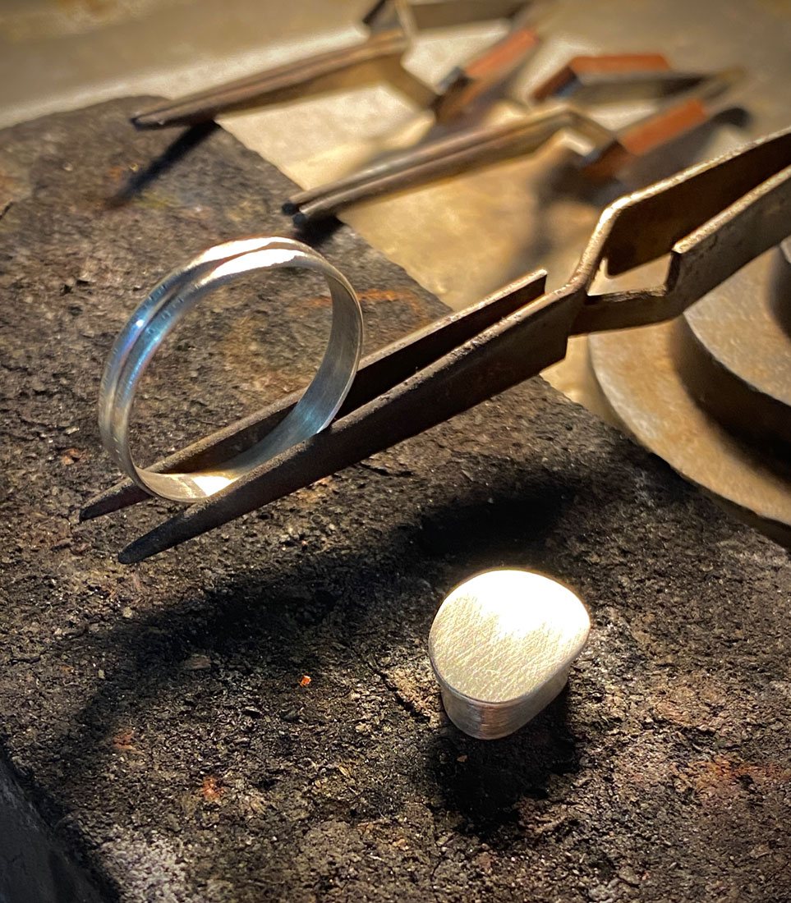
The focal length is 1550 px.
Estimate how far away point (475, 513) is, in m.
0.14
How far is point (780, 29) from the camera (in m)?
0.26
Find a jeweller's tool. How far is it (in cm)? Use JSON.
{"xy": [518, 144], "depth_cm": 19.3}
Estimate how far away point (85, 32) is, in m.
0.27
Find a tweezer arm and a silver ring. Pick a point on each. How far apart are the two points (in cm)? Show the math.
Tweezer arm: at (358, 395), depth ≈ 13.6 cm
Silver ring: at (172, 312), depth ≈ 11.7 cm
Gap across the image ≈ 1.5 cm
Depth gap = 13.6 - 11.7 = 1.9 cm
Total distance = √(gap across the image² + depth gap²) = √(1.5² + 1.9²) = 2.4 cm
